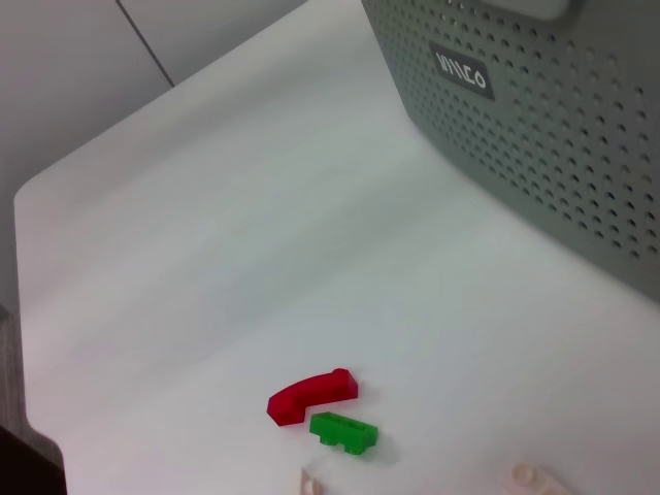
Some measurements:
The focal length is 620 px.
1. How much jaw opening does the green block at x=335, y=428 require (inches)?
about 0.6 inches
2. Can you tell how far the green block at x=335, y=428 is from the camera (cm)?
about 31.4 centimetres
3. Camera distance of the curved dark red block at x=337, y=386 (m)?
about 0.333 metres
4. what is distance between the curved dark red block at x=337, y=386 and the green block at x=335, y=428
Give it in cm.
about 2.5 centimetres
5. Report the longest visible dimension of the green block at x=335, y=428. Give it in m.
about 0.035 metres
